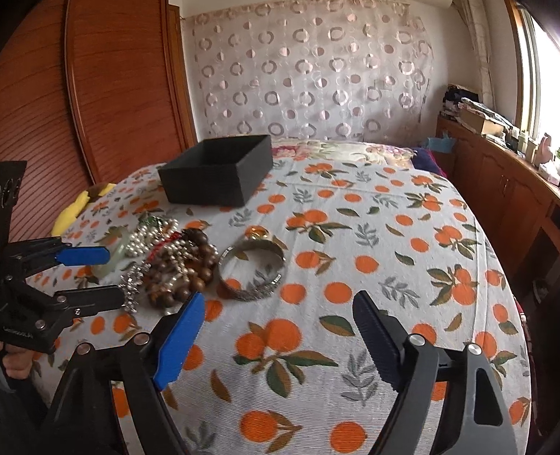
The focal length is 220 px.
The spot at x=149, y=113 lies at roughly 97 cm from the camera.
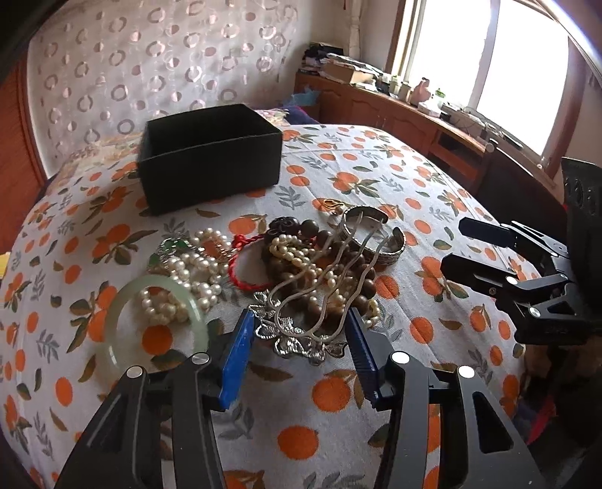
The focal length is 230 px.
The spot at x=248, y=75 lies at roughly 153 cm from the camera.
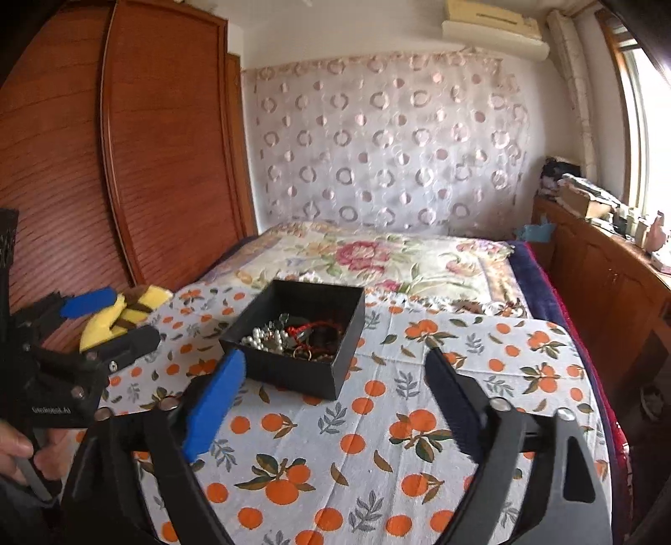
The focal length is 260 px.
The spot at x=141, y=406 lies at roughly 22 cm from the camera.
